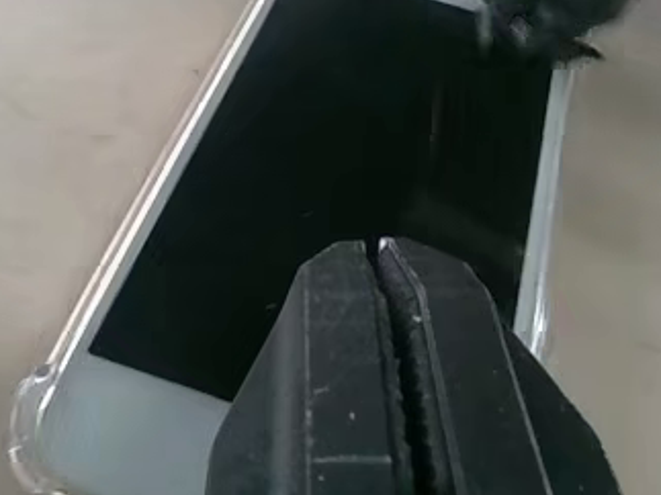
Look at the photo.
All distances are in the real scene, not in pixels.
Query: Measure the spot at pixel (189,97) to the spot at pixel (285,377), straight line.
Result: about 85 mm
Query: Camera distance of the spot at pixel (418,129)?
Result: about 133 mm
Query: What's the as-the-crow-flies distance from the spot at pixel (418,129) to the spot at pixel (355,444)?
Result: about 81 mm
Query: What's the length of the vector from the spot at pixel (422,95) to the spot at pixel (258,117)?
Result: about 28 mm
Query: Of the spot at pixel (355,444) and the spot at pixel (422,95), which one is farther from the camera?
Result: the spot at pixel (422,95)
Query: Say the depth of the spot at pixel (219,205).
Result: about 120 mm
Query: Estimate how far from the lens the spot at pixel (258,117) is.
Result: about 131 mm
